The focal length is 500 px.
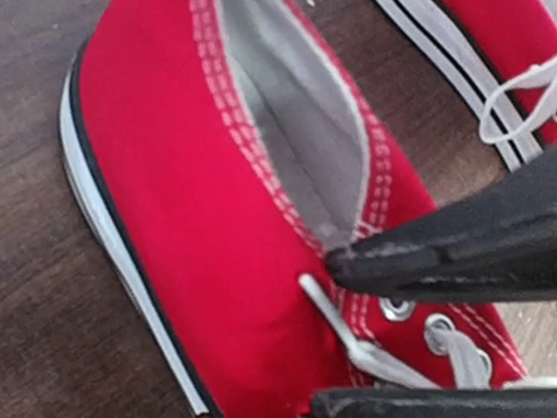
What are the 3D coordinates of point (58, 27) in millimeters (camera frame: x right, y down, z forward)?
(-72, -59, 146)

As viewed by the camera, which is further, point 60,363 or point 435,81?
point 435,81

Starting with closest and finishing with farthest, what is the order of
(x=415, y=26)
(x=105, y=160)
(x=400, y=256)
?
(x=400, y=256) < (x=105, y=160) < (x=415, y=26)

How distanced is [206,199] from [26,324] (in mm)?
62

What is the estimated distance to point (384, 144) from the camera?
0.11m

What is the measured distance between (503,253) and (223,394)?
0.07 m

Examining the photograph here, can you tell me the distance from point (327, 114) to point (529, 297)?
0.06 metres

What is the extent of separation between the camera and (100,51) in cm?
10.6

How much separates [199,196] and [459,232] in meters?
0.05

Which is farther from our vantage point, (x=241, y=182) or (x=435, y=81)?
(x=435, y=81)

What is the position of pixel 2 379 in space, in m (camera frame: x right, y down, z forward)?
(-0.068, 0.044, 0.108)

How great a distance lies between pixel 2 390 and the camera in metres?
0.11

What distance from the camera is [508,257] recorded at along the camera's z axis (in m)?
0.07

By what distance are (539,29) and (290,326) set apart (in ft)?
0.55

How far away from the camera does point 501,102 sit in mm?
205

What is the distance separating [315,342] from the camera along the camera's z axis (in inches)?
3.88

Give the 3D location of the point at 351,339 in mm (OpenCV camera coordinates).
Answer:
(15, 26, 99)

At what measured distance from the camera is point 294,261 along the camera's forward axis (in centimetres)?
9.6

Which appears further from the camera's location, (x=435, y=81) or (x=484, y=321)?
(x=435, y=81)

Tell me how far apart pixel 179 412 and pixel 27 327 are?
46mm

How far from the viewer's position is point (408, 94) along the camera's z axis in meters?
0.21

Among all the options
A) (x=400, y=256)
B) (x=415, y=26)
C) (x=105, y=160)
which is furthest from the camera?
(x=415, y=26)

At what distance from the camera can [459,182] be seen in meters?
0.20
